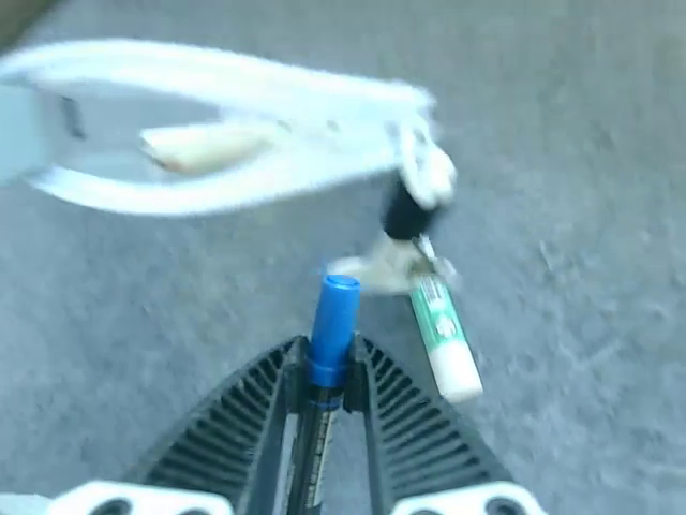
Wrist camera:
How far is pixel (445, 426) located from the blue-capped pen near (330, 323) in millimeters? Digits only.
40
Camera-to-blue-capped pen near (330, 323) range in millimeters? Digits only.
123
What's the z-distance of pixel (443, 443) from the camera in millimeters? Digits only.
91
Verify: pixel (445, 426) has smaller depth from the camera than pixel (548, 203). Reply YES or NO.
YES.
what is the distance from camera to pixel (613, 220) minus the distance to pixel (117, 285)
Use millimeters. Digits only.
-64
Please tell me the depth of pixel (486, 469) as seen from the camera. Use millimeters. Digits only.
84
